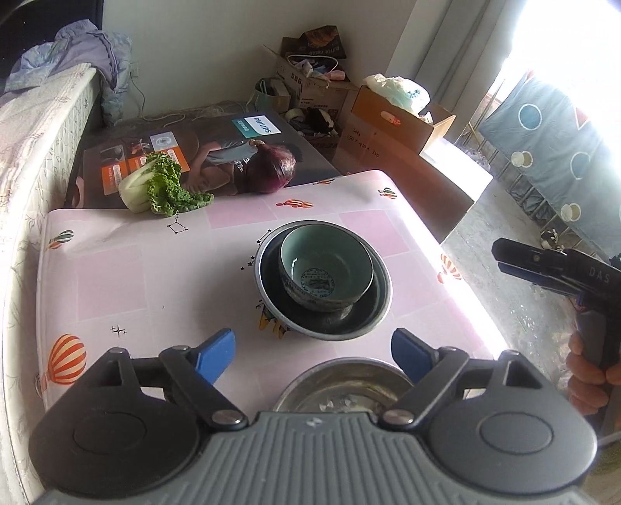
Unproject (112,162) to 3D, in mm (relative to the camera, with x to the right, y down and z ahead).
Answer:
(-433, -219, 486)

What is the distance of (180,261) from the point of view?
349 millimetres

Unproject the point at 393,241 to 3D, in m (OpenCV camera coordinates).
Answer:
(0.135, -0.039, 0.474)

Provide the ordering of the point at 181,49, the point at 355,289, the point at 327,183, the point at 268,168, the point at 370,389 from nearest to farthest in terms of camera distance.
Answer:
the point at 370,389
the point at 355,289
the point at 268,168
the point at 327,183
the point at 181,49

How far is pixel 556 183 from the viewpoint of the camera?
1.542 metres

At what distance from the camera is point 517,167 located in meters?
1.815

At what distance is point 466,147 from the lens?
7.047 ft

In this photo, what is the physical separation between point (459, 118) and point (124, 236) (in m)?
1.455

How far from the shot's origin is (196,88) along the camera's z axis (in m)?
1.327

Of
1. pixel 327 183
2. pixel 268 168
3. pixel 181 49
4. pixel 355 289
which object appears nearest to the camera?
pixel 355 289

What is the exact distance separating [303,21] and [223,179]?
4.646 ft

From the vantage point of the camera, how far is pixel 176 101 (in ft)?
4.371

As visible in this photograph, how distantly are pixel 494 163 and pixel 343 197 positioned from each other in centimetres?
227.3

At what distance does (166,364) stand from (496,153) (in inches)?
105.61

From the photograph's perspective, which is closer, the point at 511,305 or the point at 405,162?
the point at 405,162

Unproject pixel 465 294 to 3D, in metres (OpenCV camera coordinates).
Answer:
(0.260, 0.052, 0.447)

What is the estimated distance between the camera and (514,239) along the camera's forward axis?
1.577m

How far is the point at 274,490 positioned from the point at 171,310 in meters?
0.314

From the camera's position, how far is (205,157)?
562 millimetres

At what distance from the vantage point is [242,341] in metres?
0.312

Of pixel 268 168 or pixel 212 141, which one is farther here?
pixel 212 141

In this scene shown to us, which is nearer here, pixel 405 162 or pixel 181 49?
pixel 405 162

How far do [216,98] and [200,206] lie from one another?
1.387 m
